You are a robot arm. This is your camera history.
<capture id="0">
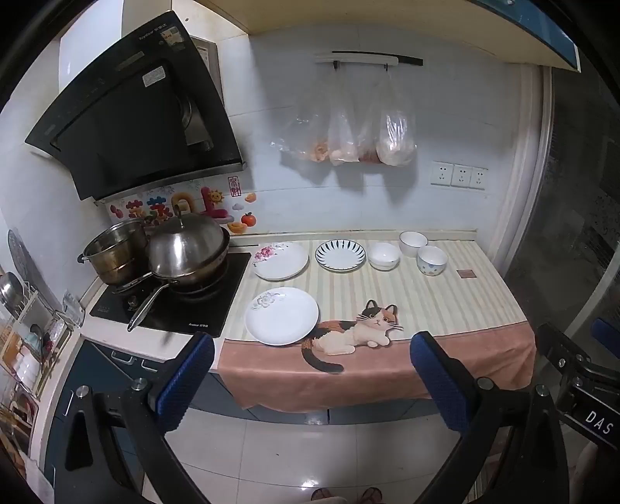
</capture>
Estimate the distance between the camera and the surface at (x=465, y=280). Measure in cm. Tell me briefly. Roughly 73.1 centimeters from the viewpoint.
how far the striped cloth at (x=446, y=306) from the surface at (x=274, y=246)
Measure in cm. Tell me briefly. They're about 67.9 centimeters apart.
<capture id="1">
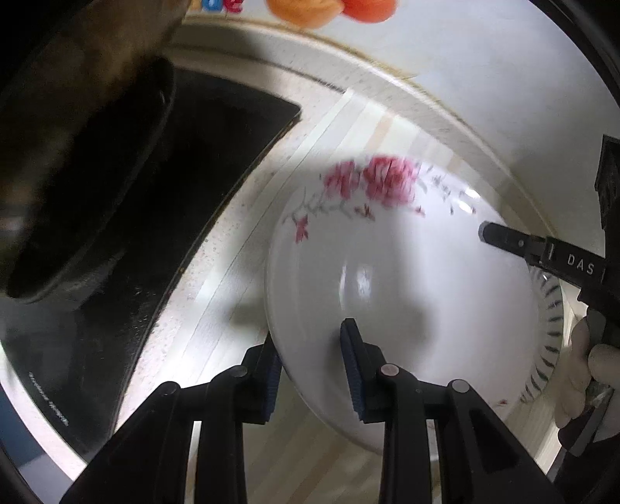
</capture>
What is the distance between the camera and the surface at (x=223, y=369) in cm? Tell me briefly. That's 16.7 centimeters.
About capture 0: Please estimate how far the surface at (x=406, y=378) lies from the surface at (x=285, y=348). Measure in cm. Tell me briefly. 32.8 centimeters
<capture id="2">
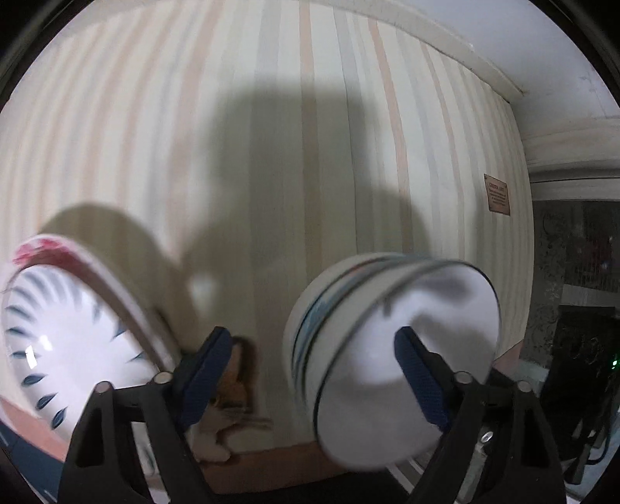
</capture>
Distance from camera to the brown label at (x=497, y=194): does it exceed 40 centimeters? No.
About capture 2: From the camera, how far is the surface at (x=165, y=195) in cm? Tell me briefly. That's 13.4 centimeters.
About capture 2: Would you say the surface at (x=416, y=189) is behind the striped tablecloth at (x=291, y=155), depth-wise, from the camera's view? Yes.
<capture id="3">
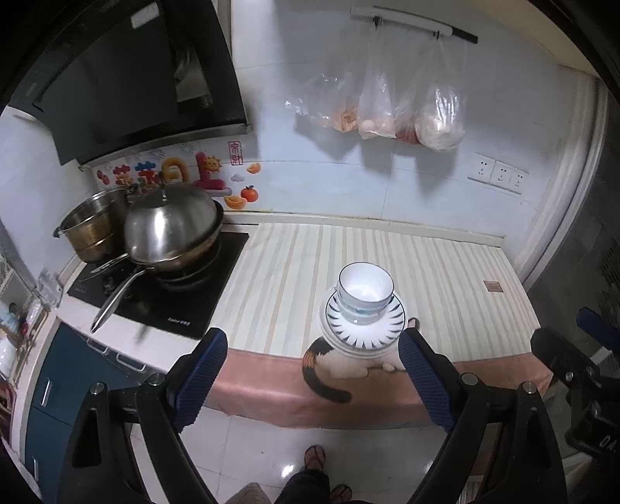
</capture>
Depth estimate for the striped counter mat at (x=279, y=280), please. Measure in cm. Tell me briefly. Somewhere near 64.1 centimeters.
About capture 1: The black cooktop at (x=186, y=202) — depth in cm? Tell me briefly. Close to 18.1 centimeters.
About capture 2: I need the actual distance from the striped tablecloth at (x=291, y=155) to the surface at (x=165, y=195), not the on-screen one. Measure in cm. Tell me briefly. Around 9.3 centimeters.
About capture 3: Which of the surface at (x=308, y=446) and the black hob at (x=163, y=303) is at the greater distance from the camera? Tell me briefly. The surface at (x=308, y=446) is farther.
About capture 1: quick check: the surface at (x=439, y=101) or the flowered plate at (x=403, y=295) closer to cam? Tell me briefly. The flowered plate at (x=403, y=295) is nearer.
